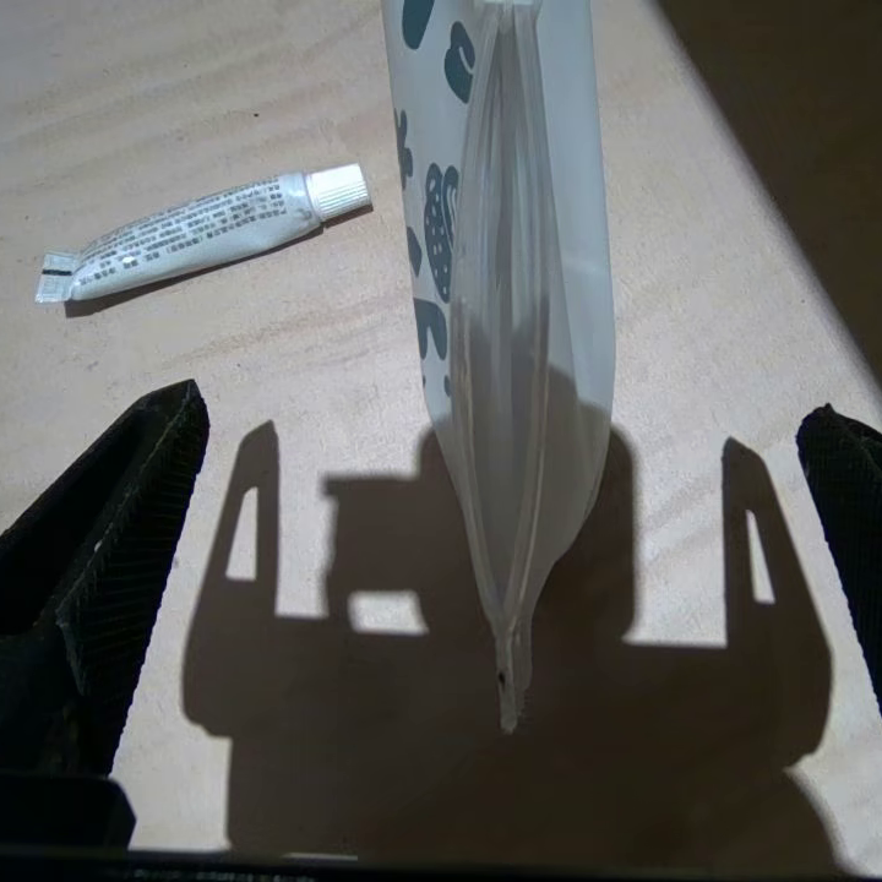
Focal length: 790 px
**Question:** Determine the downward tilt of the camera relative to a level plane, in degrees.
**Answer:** 83 degrees.

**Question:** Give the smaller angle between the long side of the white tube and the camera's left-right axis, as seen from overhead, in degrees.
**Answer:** 15 degrees.

